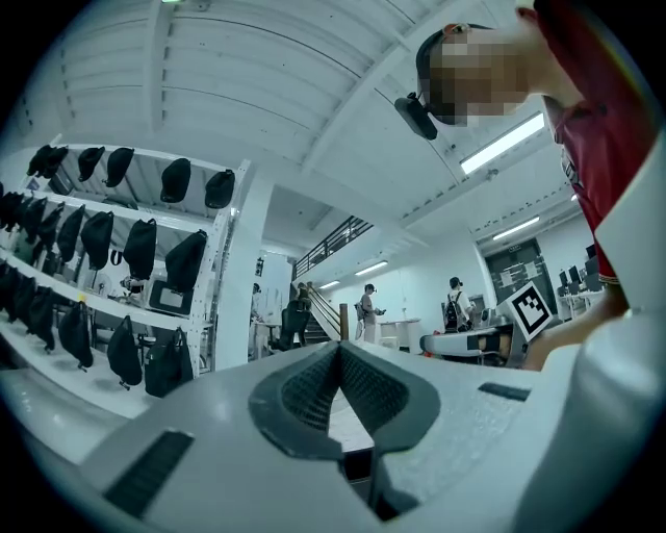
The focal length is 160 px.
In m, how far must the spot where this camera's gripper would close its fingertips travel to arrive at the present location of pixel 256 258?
1.28

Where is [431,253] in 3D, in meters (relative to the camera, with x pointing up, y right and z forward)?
(0.295, 2.306, 3.370)

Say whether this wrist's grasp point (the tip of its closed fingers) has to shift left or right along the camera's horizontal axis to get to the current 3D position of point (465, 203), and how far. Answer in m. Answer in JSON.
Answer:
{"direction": "right", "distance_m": 2.403}

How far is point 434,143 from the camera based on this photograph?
1398mm

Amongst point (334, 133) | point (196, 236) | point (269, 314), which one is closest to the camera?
point (196, 236)

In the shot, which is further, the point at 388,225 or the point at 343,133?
the point at 388,225

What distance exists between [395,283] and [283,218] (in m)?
4.43

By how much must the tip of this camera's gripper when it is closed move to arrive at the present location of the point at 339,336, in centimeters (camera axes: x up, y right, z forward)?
(-164.8, 13.2, 346.4)

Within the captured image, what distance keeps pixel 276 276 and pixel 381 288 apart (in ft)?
9.17

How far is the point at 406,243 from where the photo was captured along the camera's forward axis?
11.969ft

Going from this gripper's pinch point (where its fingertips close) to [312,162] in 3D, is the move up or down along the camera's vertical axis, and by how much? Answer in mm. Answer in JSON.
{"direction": "up", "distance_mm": 1224}

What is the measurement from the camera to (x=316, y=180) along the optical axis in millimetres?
1888

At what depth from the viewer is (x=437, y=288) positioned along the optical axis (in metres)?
3.08

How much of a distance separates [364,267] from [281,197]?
3337mm

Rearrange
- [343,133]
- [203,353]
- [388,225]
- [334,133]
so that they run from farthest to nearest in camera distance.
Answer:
[388,225], [343,133], [334,133], [203,353]

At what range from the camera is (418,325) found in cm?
312.2

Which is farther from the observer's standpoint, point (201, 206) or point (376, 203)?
point (376, 203)

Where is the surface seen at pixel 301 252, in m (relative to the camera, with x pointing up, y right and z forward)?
(0.616, -1.487, 7.049)

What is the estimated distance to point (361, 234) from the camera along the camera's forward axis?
344.1 cm

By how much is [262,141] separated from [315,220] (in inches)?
166.37

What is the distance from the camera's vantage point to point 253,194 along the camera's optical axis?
1299mm

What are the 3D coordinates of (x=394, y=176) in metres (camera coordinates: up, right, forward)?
(1.244, 0.846, 1.929)

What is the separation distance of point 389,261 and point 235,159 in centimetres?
405.1

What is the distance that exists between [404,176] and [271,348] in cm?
321.8

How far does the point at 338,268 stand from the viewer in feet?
16.03

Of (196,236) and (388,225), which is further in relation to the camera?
(388,225)

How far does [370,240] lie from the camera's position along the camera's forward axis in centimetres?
352.9
